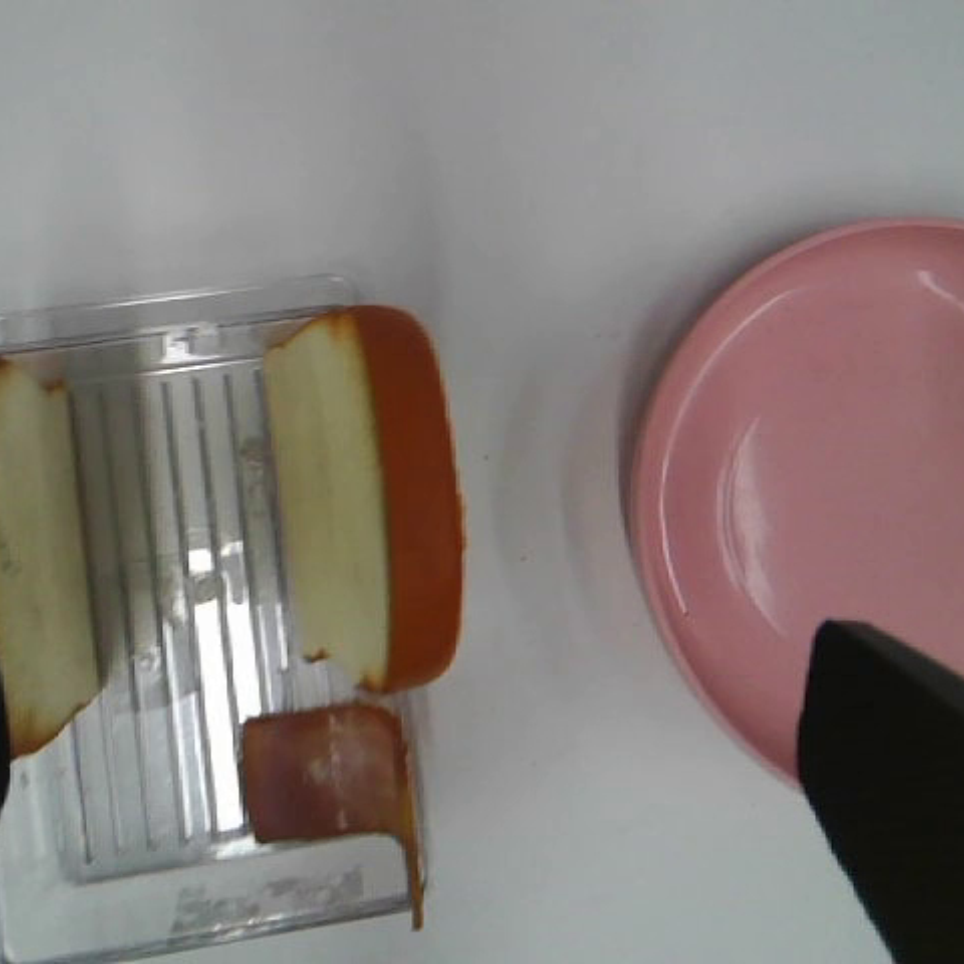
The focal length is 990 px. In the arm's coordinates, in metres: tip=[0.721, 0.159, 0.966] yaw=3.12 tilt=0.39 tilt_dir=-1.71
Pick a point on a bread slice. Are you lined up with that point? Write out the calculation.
Bread slice: at (370, 503)
Going straight down, the gripper lands at: (367, 583)
Offset right in the image ≈ 0.001 m
Offset up in the image ≈ 0.019 m
Image right, in the arm's axes = (cos(yaw), sin(yaw)) = (cos(3.12), sin(3.12)) = (-1.000, 0.022)
Image up, in the arm's axes = (-sin(yaw), cos(yaw)) = (-0.022, -1.000)
Move = offset right × image right + offset up × image up = 0.001 × (-1.000, 0.022) + 0.019 × (-0.022, -1.000) = (-0.001, -0.019) m
New position = tip + move = (0.721, 0.159) + (-0.001, -0.019) = (0.720, 0.140) m
Length of the move = √((-0.001)² + (-0.019)²) = 0.019 m
Lined up (within 0.02 m)? 0.019 < 0.02, so yes
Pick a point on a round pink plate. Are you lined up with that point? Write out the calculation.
Round pink plate: at (842, 460)
Going straight down, the gripper lands at: (367, 583)
Offset right in the image ≈ 0.181 m
Offset up in the image ≈ 0.034 m
Image right, in the arm's axes = (cos(yaw), sin(yaw)) = (cos(3.12), sin(3.12)) = (-1.000, 0.022)
Image up, in the arm's axes = (-sin(yaw), cos(yaw)) = (-0.022, -1.000)
Move = offset right × image right + offset up × image up = 0.181 × (-1.000, 0.022) + 0.034 × (-0.022, -1.000) = (-0.182, -0.030) m
New position = tip + move = (0.721, 0.159) + (-0.182, -0.030) = (0.539, 0.129) m
Length of the move = √((-0.182)² + (-0.030)²) = 0.184 m
Lined up (within 0.02 m)? 0.184 ≥ 0.02, so no
